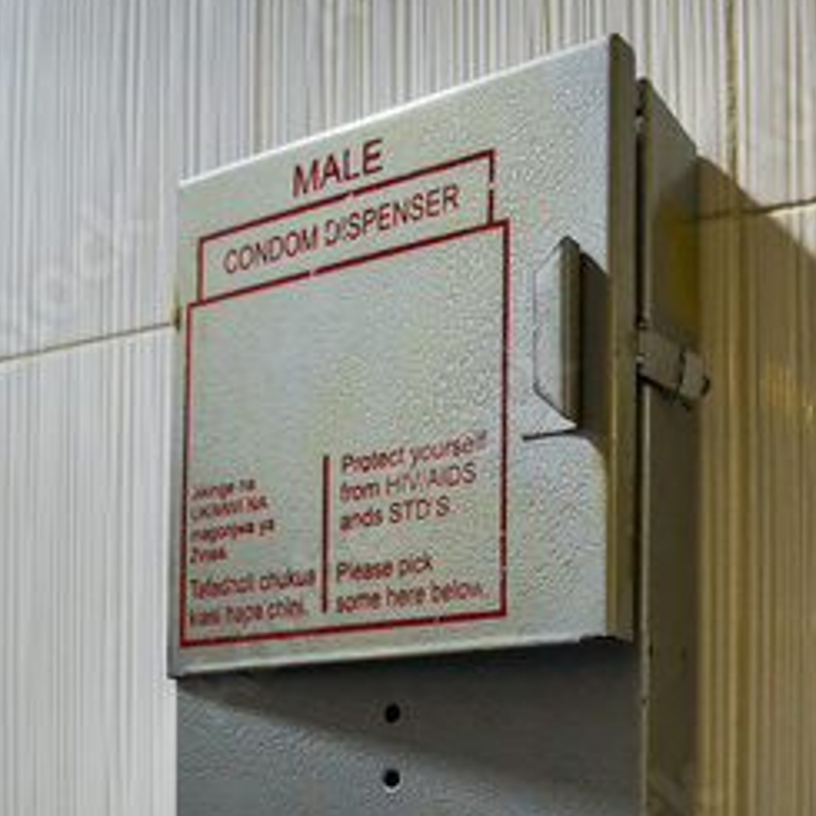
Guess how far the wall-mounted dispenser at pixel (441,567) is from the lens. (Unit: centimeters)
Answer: 110.5
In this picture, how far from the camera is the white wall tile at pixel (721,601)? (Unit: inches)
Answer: 43.6
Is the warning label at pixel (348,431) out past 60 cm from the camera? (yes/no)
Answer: Yes.
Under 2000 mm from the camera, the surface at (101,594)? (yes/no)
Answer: Yes.
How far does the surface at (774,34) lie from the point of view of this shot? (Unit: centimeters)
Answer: 111.6
